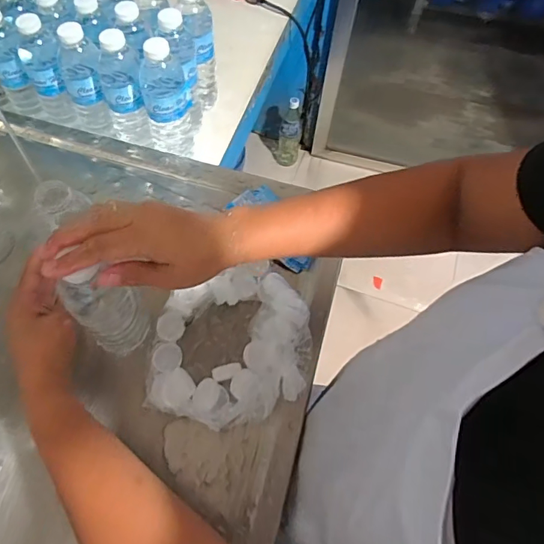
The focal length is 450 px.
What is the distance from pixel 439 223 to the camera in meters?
0.41

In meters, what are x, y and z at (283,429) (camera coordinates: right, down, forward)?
(0.008, 0.153, 0.489)

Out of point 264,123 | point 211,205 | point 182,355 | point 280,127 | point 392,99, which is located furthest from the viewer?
point 392,99

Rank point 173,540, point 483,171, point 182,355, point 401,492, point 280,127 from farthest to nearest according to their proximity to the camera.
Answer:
point 280,127, point 182,355, point 483,171, point 173,540, point 401,492

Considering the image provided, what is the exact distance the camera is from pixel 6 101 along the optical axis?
640mm

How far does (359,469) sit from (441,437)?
0.322 ft

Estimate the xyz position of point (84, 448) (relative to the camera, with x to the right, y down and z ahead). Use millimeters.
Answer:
(-144, 132, 353)

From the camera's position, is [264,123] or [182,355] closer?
[182,355]

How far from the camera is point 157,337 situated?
51.6cm

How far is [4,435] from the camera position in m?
0.48

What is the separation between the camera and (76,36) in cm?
51.9

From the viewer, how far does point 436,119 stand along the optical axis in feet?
6.37

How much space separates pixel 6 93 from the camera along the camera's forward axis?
621mm

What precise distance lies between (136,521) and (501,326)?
0.842ft

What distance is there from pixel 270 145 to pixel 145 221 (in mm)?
1498

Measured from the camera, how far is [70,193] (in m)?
0.37

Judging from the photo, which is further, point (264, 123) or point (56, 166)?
point (264, 123)

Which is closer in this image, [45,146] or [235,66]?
[45,146]

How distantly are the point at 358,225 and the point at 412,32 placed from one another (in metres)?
2.17

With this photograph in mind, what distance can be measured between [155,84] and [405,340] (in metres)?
0.43

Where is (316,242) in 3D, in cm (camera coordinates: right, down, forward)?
(3.6, -2.7, 39.7)

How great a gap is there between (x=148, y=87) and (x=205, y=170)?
13.8 centimetres

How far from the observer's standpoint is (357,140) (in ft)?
5.77
